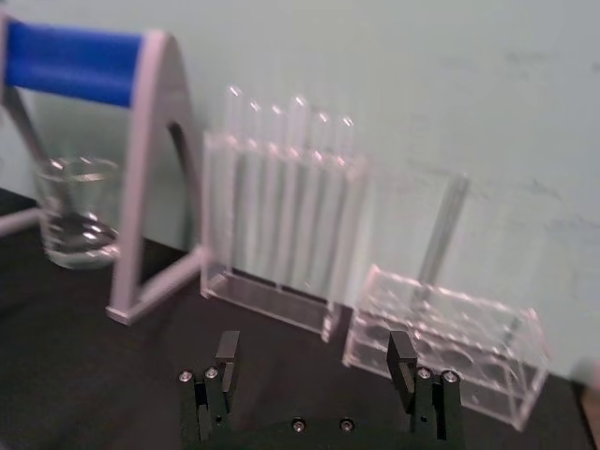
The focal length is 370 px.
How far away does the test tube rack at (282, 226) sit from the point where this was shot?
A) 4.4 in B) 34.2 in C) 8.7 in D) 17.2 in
D
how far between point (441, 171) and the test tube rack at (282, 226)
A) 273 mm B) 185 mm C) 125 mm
B
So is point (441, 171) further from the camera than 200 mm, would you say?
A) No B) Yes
B
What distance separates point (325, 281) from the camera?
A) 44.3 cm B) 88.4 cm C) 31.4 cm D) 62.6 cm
A
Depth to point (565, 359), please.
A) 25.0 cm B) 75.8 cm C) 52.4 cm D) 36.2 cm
D
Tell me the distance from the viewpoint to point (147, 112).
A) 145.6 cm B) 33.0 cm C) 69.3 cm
B
